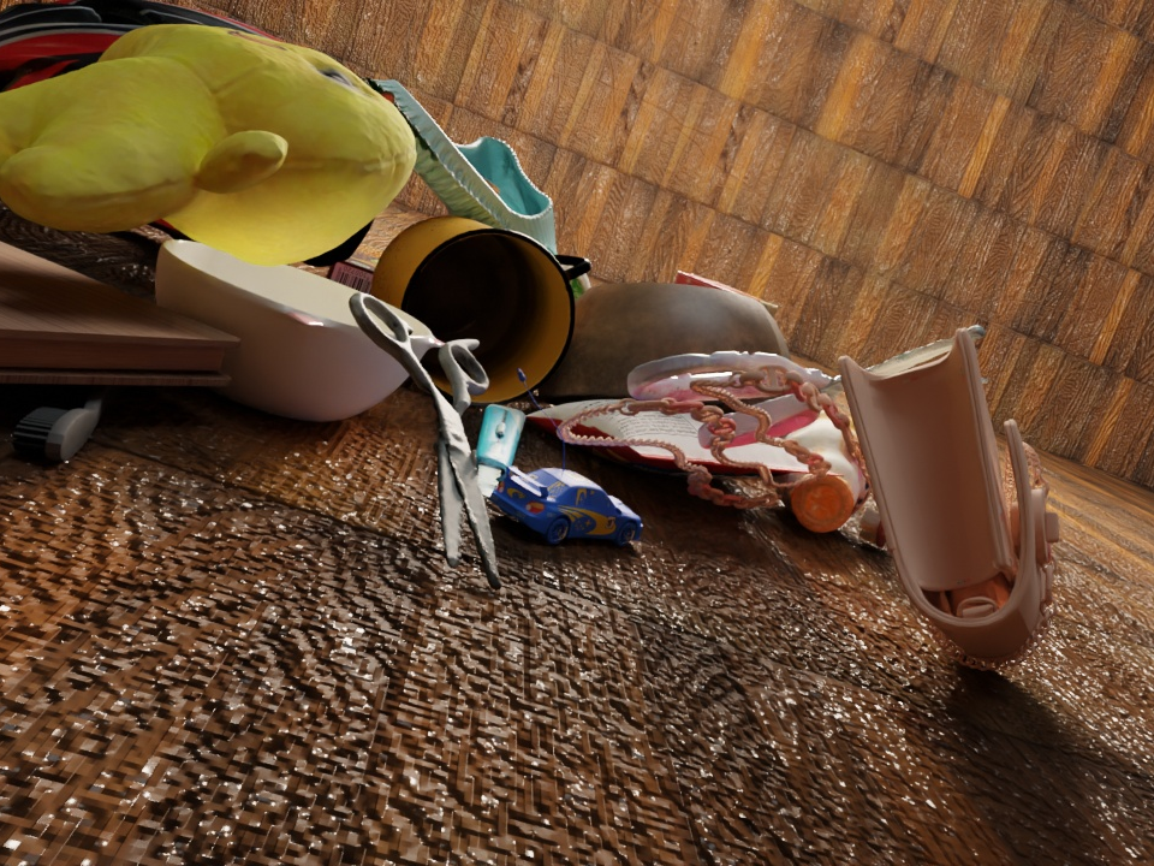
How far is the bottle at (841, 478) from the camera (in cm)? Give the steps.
Edge pixels: (825, 413), (825, 532)
Real size across the view ≈ 7.3 cm
Size in the image = 532 − 413 = 119 px
Focal length ≈ 1100 px
Depth = focal length × real size / size in the image = 1100 × 7.3 / 119 = 67.5 cm
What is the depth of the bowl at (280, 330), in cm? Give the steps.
Edge pixels: (158, 304), (402, 366)
Real size across the view ≈ 10.9 cm
Size in the image = √((402 − 158)² + (366 − 304)²) = 252 px
Depth = focal length × real size / size in the image = 1100 × 10.9 / 252 = 47.6 cm
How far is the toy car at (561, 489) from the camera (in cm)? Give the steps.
Edge pixels: (482, 414), (630, 544)
Real size across the view ≈ 7.9 cm
Size in the image = √((630 − 482)² + (544 − 414)²) = 197 px
Depth = focal length × real size / size in the image = 1100 × 7.9 / 197 = 44.1 cm
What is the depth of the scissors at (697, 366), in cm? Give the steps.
Edge pixels: (630, 375), (983, 338)
Real size across the view ≈ 15.3 cm
Size in the image = √((983 − 630)² + (375 − 338)²) = 355 px
Depth = focal length × real size / size in the image = 1100 × 15.3 / 355 = 47.4 cm
